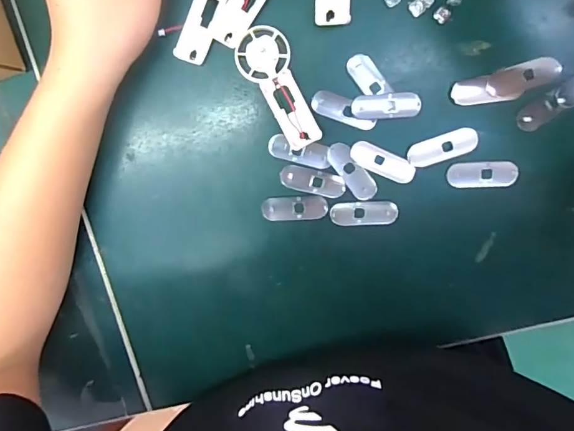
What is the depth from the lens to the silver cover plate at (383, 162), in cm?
32.1
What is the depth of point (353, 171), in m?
0.32
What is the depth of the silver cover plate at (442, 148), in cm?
31.6
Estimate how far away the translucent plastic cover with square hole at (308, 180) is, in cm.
32.8
